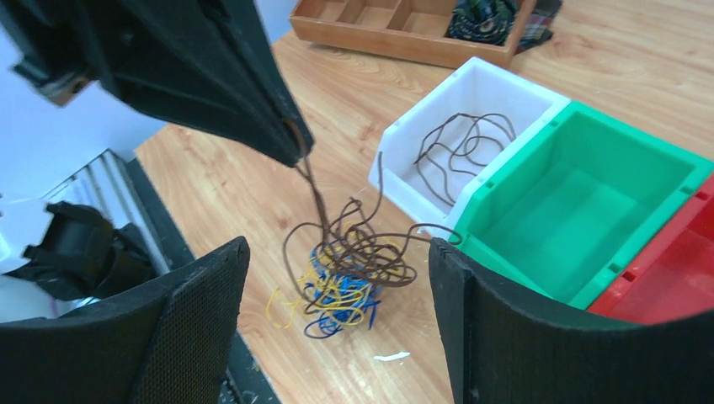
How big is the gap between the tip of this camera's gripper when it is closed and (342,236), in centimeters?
27.9

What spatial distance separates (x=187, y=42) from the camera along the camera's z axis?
0.114 m

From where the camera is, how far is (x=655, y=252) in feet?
0.851

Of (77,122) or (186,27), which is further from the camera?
(77,122)

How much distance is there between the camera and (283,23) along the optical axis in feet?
2.298

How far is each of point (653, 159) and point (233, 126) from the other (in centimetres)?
35.0

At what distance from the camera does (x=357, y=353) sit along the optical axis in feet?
1.170

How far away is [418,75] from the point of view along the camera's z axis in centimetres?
53.3

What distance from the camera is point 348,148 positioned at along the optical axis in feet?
1.632

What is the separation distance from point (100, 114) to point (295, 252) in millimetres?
458

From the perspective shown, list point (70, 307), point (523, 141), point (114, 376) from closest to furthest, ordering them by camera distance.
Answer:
point (114, 376) → point (523, 141) → point (70, 307)

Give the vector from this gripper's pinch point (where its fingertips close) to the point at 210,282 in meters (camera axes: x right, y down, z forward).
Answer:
(-0.037, 0.005, -0.042)

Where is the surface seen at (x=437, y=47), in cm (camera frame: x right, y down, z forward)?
(11.4, -20.7, 49.0)

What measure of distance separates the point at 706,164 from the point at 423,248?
0.244m

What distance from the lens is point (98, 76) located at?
0.468ft

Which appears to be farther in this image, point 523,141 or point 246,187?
point 246,187

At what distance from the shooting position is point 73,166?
63.6 centimetres

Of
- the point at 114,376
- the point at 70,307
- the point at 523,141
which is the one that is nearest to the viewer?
the point at 114,376

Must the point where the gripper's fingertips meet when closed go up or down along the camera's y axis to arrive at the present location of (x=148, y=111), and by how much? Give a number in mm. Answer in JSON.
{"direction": "up", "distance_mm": 58}

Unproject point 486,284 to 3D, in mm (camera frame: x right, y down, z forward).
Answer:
(34, 22, 93)

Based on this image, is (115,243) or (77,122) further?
(77,122)

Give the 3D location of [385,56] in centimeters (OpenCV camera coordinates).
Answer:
(5.0, -22.7, 57.3)

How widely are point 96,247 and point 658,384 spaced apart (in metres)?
0.455

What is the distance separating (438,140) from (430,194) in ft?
0.225

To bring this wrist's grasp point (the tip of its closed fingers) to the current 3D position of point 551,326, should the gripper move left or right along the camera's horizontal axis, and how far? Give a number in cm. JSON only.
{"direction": "right", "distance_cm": 3.8}

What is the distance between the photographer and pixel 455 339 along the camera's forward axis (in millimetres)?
109

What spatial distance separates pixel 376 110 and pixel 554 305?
46.3 centimetres
